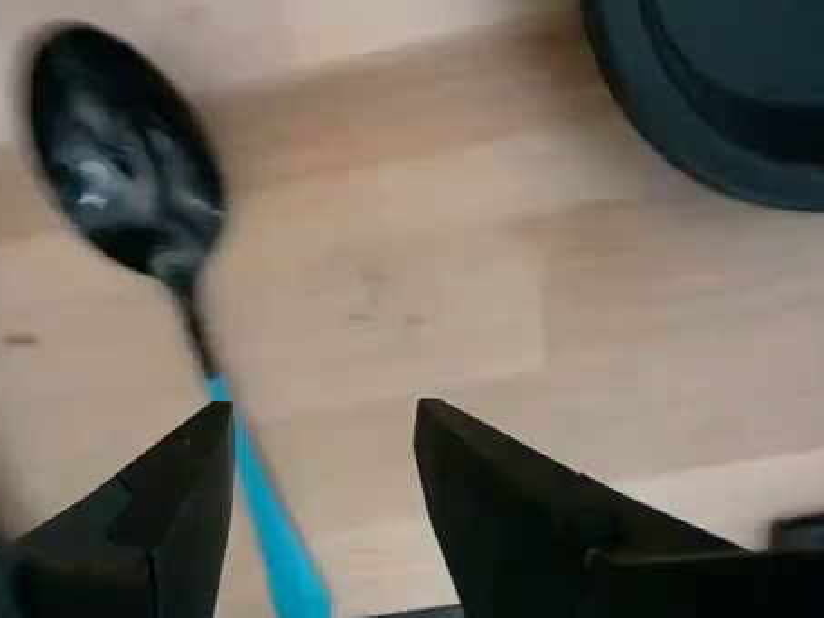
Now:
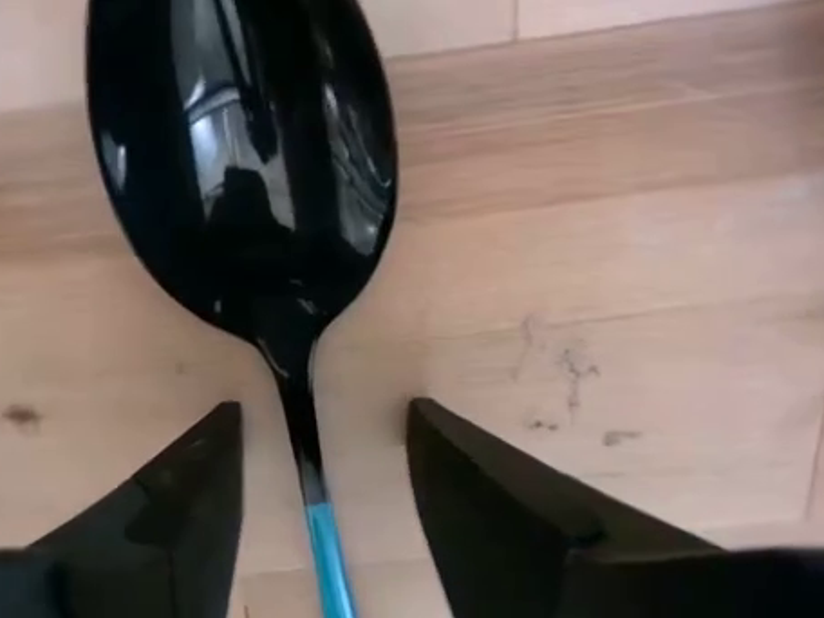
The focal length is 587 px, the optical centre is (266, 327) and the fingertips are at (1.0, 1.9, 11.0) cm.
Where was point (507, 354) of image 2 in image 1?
[327, 272]
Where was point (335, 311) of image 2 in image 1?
[204, 252]
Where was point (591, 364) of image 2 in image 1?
[384, 274]
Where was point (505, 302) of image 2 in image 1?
[320, 238]
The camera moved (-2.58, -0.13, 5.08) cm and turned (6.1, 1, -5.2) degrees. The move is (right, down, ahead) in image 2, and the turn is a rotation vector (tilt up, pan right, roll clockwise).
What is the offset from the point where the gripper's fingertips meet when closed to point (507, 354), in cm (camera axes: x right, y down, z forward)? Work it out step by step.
Match in image 1: (327, 272)
Lens distortion: small
Corrected for the turn = (327, 272) rotated by (-6.1, -1, 5.2) degrees = (318, 340)
Parallax in x = 318 - 507 = -189 px
Pixels from centre = 318 - 266 = 52 px
Depth = (focal length × move right - pixels from centre × move ahead) / parallax = (587 × (-2.58) - 52 × 5.08) / (-189) = (-1514.46 - 264.16) / (-189) = -1778.62 / (-189) = 9.4 cm
Right of the camera = (x - centre x) × depth / focal length = (507 - 266) × 9.4 / 587 = 3.9 cm
Down from the camera = (y - centre y) × depth / focal length = (354 - 327) × 9.4 / 587 = 0.4 cm
Offset = (right, down, depth) - fingertips = (3.9, 0.4, 9.4) - (1.0, 1.9, 11.0) = (2.9, -1.5, -1.6) cm
Between the fingers? no
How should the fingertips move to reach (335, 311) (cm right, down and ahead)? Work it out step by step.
Match in image 1: (204, 252)
Lens distortion: small
Corrected for the turn = (204, 252) rotated by (-6.1, -1, 5.2) degrees = (198, 309)
Parallax in x = 198 - 335 = -137 px
Pixels from centre = 198 - 266 = -68 px
Depth = (focal length × move right - pixels from centre × move ahead) / parallax = (587 × (-2.58) - (-68) × 5.08) / (-137) = (-1514.46 - (-345.44)) / (-137) = -1169.02 / (-137) = 8.5 cm
Right of the camera = (x - centre x) × depth / focal length = (335 - 266) × 8.5 / 587 = 1.0 cm
Down from the camera = (y - centre y) × depth / focal length = (311 - 327) × 8.5 / 587 = -0.2 cm
Offset = (right, down, depth) - fingertips = (1.0, -0.2, 8.5) - (1.0, 1.9, 11.0) = (0.0, -2.1, -2.5) cm
Between the fingers? no
